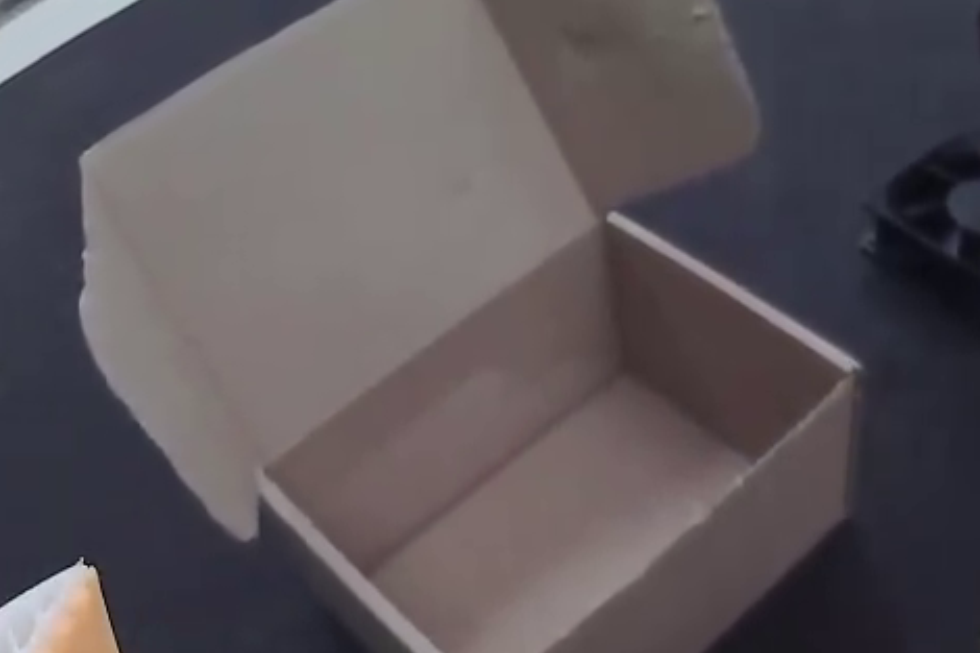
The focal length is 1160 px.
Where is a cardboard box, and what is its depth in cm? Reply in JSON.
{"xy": [545, 447], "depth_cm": 49.2}
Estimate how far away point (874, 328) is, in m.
0.51
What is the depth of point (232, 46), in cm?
78.3
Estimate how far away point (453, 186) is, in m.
0.41
